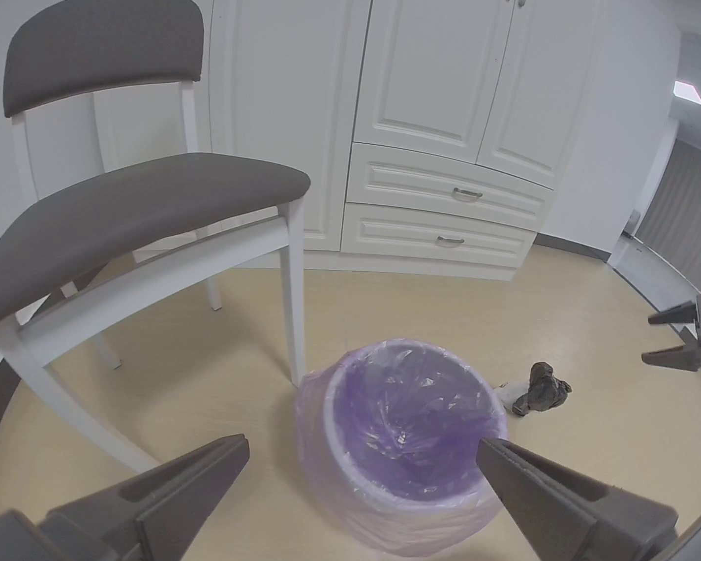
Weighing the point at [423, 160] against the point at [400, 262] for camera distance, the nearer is the point at [423, 160].
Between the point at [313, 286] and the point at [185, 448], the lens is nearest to the point at [185, 448].
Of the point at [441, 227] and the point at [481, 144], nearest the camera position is the point at [481, 144].
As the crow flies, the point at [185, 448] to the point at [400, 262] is 87 cm.
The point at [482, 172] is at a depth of 76 cm.
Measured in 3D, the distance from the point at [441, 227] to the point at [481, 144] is 31 cm.
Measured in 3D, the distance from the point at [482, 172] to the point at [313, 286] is 68 cm.
